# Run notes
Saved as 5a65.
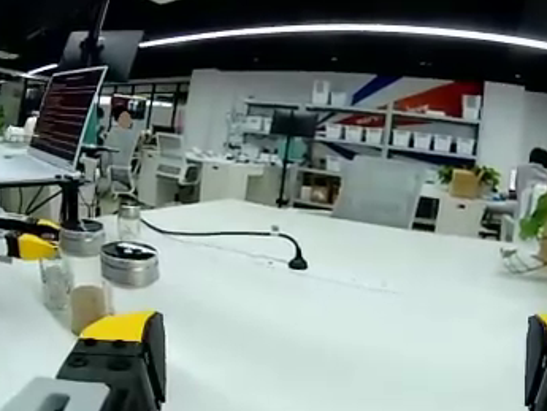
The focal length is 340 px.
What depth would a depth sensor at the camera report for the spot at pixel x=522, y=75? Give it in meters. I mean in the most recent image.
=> I'd estimate 3.89 meters.
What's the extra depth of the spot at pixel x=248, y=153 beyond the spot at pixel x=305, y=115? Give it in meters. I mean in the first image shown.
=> 1.68 meters.
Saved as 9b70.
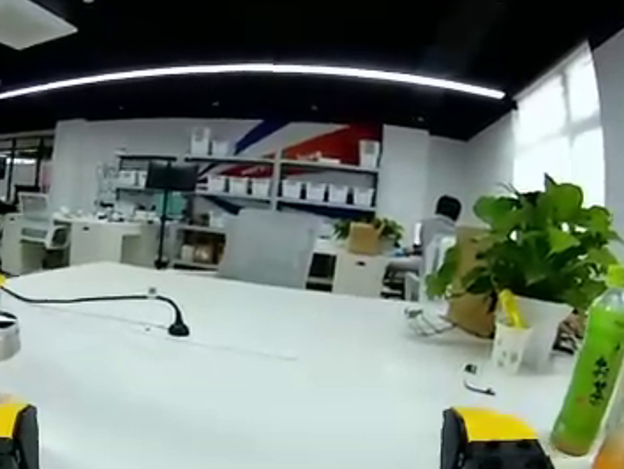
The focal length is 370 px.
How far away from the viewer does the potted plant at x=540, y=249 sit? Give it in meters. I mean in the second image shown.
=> It's 0.58 meters away.
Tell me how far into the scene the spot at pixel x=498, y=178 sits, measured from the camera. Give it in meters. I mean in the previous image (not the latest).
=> 2.72 meters.
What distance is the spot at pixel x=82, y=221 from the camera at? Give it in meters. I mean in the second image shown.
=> Maybe 3.16 meters.
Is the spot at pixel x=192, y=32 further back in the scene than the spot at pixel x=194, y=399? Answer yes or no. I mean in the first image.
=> yes
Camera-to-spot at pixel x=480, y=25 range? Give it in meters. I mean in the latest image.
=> 2.62 meters, roughly.
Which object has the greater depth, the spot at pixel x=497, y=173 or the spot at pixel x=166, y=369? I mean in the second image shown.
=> Looks like the spot at pixel x=497, y=173.
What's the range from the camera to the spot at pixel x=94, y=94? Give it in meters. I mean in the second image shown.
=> Roughly 4.48 meters from the viewpoint.
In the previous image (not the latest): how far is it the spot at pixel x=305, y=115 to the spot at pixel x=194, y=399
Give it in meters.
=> Looks like 4.07 meters.
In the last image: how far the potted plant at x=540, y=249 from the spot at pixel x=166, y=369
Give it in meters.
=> It's about 0.64 meters.
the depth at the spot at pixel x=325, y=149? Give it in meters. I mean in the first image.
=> About 5.48 meters.
